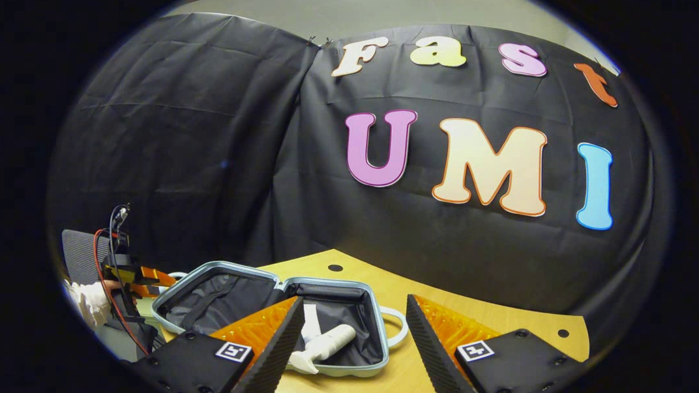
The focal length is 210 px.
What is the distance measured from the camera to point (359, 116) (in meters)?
0.830

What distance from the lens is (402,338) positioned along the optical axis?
325mm

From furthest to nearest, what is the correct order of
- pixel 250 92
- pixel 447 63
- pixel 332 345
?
pixel 250 92
pixel 447 63
pixel 332 345

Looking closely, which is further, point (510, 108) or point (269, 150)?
point (269, 150)

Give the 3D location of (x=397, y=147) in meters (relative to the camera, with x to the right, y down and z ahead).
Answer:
(0.168, -0.199, 0.709)

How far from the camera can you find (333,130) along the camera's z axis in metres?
0.908

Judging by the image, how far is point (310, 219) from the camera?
3.149ft

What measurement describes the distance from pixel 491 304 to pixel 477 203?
0.373 m

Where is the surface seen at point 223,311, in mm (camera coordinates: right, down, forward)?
(-288, 283, 340)

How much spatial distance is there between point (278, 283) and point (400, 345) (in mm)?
337

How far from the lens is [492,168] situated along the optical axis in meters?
0.524

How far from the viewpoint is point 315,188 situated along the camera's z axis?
0.930 meters

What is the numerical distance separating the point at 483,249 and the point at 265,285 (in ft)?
2.052

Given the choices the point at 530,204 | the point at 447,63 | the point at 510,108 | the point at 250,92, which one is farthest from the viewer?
the point at 250,92

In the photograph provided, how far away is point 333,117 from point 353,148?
0.252 meters

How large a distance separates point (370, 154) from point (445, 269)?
21.30 inches

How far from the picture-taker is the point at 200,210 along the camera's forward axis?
84.8cm

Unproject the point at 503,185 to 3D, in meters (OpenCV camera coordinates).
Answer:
(0.452, -0.046, 0.499)

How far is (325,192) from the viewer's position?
0.893m

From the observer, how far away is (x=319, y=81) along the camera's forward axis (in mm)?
1020

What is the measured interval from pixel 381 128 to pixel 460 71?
463 millimetres

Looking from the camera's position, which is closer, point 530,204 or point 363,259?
point 530,204
